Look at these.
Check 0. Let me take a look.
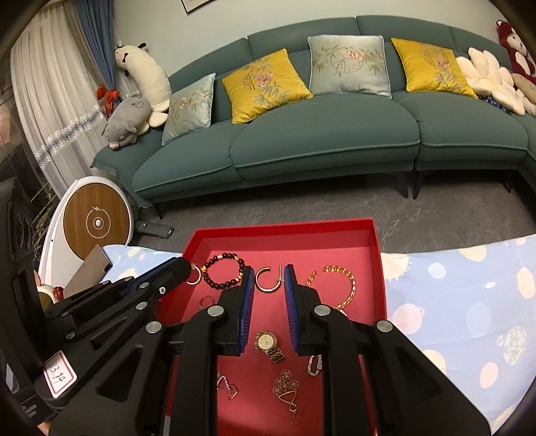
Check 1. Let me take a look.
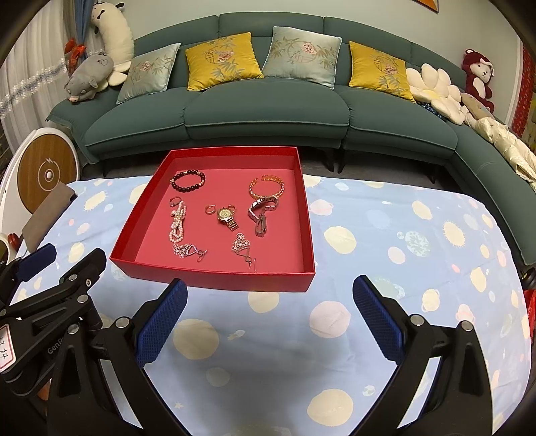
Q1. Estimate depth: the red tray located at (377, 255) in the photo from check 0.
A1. Roughly 17.9 centimetres

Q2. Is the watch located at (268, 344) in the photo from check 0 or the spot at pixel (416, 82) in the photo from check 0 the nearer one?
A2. The watch located at (268, 344) in the photo from check 0

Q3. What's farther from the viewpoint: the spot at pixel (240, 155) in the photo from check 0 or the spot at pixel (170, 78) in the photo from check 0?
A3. The spot at pixel (170, 78) in the photo from check 0

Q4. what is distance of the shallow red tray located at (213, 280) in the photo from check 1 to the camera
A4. Roughly 20.4 centimetres

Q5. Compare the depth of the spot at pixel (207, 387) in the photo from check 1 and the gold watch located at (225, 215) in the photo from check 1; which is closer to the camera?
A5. The spot at pixel (207, 387) in the photo from check 1

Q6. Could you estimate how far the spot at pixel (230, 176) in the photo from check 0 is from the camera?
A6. Roughly 81.8 centimetres

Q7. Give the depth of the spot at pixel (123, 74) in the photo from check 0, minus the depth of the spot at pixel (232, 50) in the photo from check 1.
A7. 29.4 centimetres

